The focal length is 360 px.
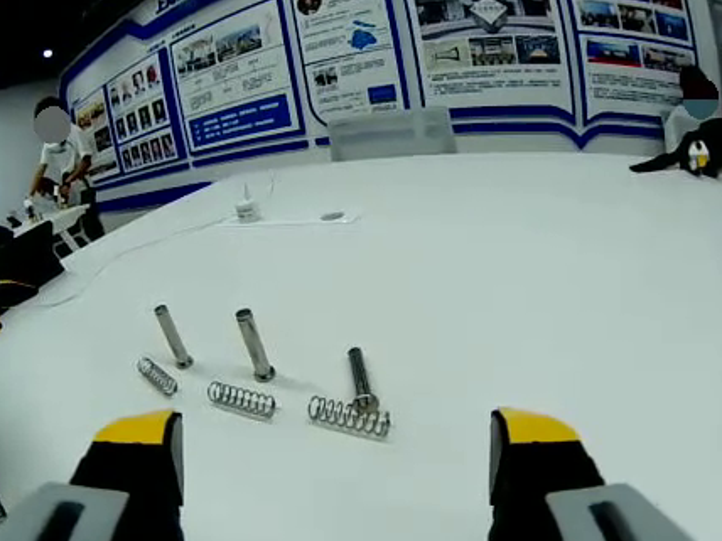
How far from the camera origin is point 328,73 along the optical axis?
2081 mm

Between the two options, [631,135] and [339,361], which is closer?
[339,361]

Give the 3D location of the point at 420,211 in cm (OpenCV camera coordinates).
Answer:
(9.7, -9.4, 56.2)

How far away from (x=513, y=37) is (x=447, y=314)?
2.082 metres

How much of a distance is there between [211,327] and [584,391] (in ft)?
1.073

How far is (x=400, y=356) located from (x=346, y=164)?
944 mm

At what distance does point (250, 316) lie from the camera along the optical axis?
0.234 meters

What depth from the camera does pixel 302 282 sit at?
15.51 inches

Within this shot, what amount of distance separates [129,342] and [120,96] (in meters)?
3.719

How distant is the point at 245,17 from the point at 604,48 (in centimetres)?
245.1

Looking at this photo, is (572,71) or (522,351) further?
(572,71)

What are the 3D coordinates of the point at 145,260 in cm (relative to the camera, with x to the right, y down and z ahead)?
(-37.9, -1.3, 54.6)

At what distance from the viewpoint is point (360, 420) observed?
210 mm

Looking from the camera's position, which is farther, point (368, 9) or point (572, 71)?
point (368, 9)

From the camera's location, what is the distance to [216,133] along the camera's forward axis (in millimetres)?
2570

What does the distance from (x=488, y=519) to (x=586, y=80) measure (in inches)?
90.25

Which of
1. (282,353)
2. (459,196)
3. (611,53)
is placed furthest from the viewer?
(611,53)

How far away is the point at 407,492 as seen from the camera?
0.158 metres

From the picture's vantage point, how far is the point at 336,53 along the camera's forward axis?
199.4 centimetres

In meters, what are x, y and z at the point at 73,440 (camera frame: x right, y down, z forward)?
(-0.222, 0.141, 0.187)

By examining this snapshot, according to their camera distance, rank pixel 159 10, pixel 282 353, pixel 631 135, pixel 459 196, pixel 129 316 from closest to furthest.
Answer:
pixel 282 353
pixel 129 316
pixel 459 196
pixel 631 135
pixel 159 10

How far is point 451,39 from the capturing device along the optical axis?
1741 mm

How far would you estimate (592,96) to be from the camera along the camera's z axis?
1606mm
